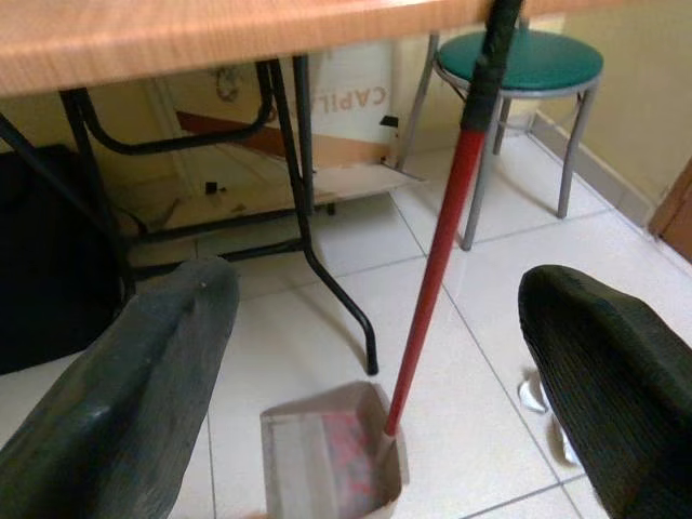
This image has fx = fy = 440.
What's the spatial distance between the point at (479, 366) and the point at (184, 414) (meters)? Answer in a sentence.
Taking depth into account, the point at (479, 366) and the point at (184, 414) are 0.874 meters apart.
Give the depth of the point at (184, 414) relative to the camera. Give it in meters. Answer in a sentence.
In this image, the depth of the point at (184, 414) is roughly 0.072 meters.
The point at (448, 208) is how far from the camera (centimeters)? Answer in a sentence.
The range from the camera to the point at (448, 208) is 35.7 centimeters.
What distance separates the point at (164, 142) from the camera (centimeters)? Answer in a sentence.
The point at (164, 142) lies at roughly 76.6 centimeters from the camera.
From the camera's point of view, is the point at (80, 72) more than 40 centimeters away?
nope
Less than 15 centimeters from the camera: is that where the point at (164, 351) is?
yep
